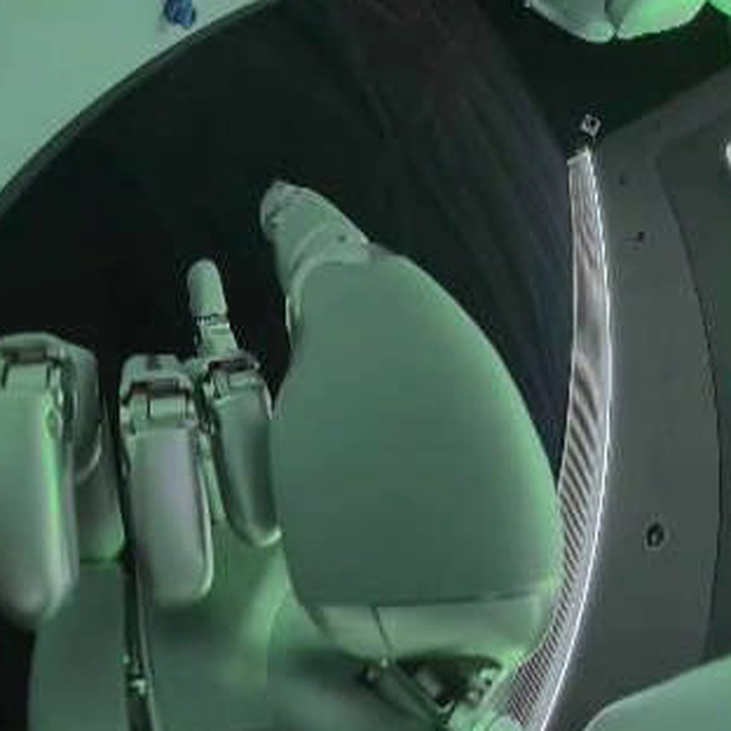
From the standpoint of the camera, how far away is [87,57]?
0.104m

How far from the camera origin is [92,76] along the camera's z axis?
0.118 m

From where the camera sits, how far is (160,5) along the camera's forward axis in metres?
0.128

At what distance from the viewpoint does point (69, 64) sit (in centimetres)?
9.3

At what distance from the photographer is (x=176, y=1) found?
0.428 feet

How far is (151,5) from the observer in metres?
0.121
